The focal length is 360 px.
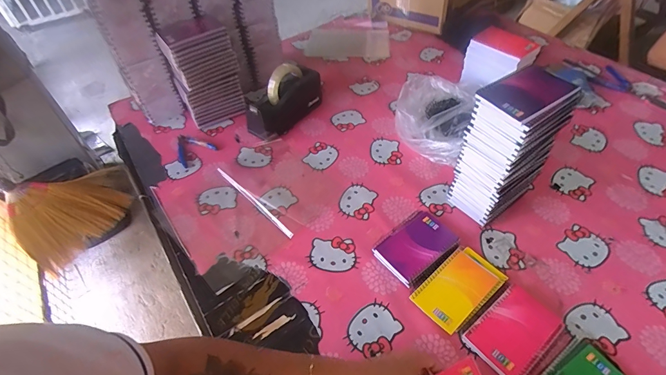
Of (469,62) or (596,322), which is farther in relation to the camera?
(469,62)

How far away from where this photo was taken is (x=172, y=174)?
83.1 cm

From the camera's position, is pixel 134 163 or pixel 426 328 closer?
pixel 426 328

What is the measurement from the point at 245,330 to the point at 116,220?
150.8cm

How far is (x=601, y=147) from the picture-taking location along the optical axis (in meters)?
0.817

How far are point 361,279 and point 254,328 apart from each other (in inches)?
7.59

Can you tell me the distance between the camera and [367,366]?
0.423 meters

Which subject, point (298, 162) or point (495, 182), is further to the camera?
point (298, 162)

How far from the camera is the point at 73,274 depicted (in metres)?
1.743

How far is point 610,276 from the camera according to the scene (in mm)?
611

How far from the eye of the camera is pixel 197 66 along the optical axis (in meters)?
0.838

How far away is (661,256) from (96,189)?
6.358 ft

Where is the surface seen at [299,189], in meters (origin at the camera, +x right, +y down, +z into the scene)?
(-0.071, 0.005, 0.779)

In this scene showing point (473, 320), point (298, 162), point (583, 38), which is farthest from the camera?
point (583, 38)

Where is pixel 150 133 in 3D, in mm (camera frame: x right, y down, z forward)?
(-470, -140, 938)

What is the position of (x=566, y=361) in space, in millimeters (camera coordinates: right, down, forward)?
(331, 247, 517)

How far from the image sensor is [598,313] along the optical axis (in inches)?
22.47

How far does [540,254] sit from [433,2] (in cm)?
87.8

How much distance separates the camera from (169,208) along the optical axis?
76.5cm

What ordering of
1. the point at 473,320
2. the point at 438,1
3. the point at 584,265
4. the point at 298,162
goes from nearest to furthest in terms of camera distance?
the point at 473,320 → the point at 584,265 → the point at 298,162 → the point at 438,1

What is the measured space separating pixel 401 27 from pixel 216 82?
711 mm

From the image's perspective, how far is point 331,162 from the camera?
82.8 centimetres

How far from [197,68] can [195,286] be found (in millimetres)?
496
